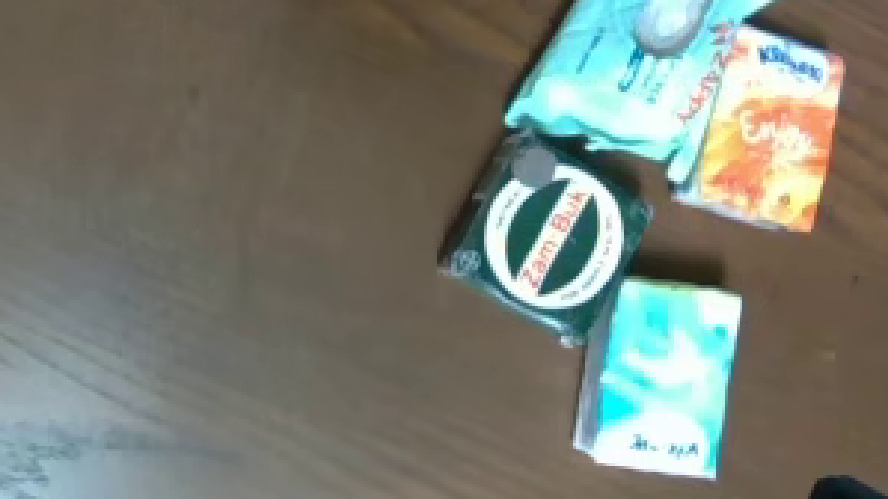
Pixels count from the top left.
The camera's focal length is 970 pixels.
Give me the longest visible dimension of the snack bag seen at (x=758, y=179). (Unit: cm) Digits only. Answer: 7.3
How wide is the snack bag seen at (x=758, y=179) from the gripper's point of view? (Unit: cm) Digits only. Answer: 5.1
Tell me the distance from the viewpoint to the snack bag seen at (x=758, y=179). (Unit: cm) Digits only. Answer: 38.1
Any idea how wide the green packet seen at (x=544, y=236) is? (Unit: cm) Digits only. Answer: 6.8
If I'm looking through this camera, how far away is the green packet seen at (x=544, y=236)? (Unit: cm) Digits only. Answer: 37.7
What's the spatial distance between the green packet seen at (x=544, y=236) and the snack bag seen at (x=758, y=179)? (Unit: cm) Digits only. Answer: 8.9
